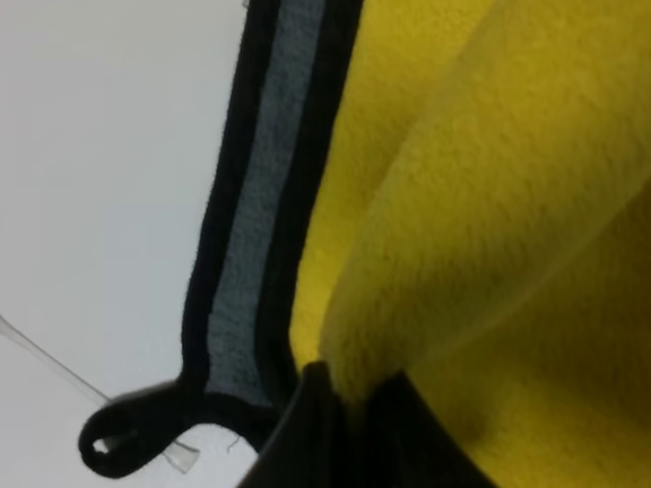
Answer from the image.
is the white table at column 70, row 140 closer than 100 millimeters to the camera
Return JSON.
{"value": false}
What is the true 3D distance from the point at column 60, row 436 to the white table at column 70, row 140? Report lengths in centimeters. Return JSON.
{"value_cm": 9}
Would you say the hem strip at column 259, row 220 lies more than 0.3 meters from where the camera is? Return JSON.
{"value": false}
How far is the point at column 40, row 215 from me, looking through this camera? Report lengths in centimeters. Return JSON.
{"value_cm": 21}
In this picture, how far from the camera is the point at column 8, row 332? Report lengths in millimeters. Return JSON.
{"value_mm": 221}
